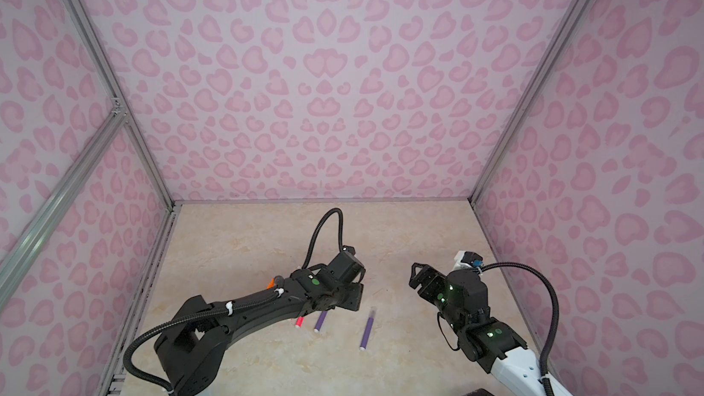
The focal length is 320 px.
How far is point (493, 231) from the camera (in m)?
1.171
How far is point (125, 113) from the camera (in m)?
0.943
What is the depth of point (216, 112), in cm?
98.9
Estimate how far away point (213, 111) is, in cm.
98.4
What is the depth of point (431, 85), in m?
0.935
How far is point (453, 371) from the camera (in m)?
0.844
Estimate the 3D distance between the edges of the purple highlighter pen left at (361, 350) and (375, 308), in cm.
13.1
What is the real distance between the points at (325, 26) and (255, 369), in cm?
91.1
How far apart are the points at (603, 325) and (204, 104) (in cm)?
119.2
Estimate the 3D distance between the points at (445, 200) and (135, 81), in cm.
112.4
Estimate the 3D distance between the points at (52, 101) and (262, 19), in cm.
52.7
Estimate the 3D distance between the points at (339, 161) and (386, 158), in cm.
16.6
